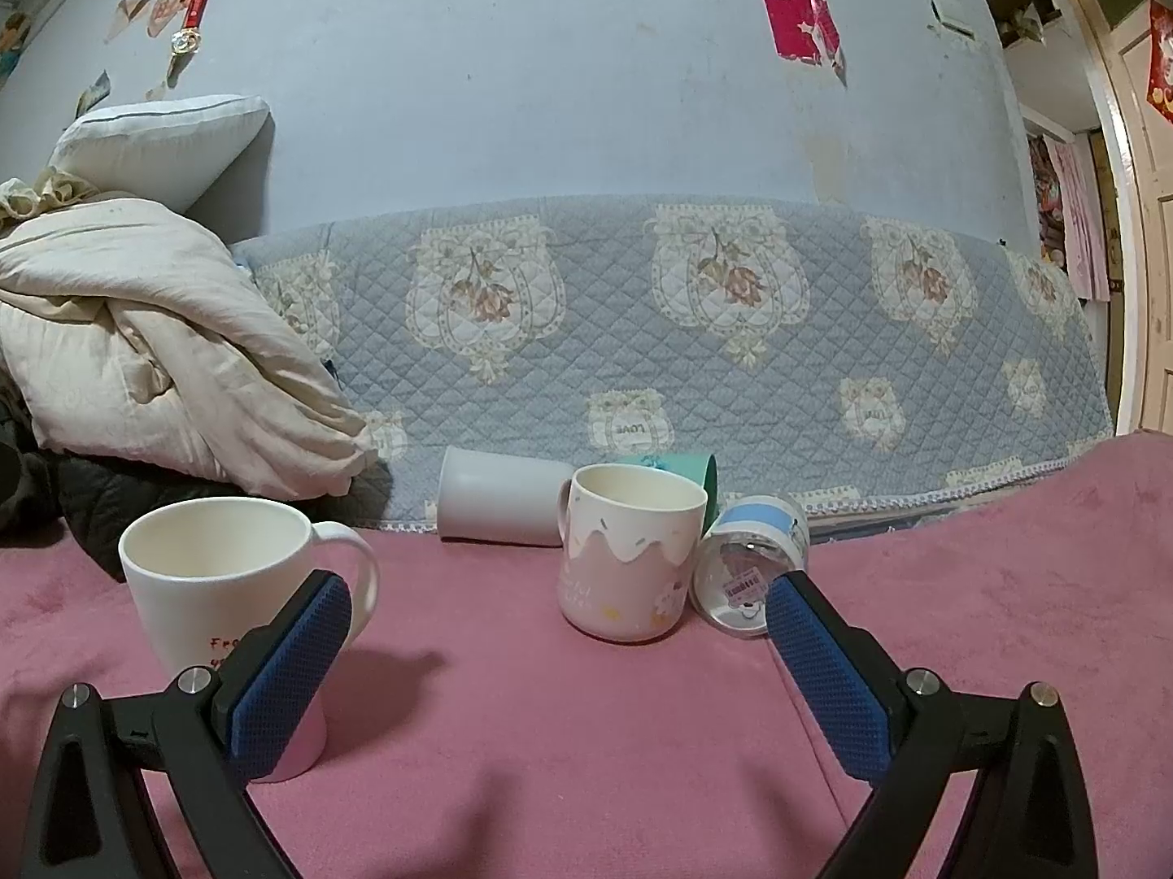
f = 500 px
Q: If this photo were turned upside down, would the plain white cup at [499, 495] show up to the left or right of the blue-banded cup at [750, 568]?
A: Right.
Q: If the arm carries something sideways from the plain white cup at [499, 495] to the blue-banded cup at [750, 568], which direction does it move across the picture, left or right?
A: Right.
